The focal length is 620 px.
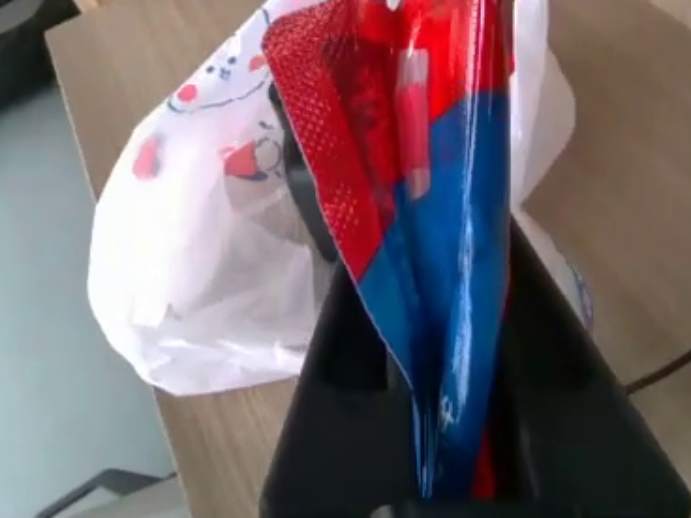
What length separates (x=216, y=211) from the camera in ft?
1.337

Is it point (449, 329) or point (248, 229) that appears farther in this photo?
point (248, 229)

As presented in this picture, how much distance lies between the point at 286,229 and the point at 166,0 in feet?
1.103

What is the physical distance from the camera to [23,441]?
46.38 inches

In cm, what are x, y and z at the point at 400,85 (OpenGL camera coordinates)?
(0.7, 2.3, -7.9)

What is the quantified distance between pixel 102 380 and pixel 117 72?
814 millimetres

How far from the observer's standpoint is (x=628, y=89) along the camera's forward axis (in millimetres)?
432

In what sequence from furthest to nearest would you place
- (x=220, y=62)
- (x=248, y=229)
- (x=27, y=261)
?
(x=27, y=261) > (x=248, y=229) > (x=220, y=62)

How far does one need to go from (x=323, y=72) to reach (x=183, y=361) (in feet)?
0.930

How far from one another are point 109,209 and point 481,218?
1.009 feet

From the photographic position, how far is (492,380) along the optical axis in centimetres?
7.4

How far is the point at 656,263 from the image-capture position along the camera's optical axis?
358mm

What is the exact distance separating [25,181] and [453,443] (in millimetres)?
1680

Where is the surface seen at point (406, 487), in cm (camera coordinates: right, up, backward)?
(0.7, -2.6, -7.1)

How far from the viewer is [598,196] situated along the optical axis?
0.392 metres

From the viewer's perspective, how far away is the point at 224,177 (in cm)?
40.9

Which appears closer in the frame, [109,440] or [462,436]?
[462,436]

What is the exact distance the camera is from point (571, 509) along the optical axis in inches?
2.44

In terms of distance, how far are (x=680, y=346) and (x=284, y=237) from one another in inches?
9.86

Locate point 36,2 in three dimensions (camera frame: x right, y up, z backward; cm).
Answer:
(-77.1, 64.3, -153.9)

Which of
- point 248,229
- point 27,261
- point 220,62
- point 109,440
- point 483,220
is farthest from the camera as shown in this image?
point 27,261

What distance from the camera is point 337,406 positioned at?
7.9cm

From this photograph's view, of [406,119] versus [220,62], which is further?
[220,62]
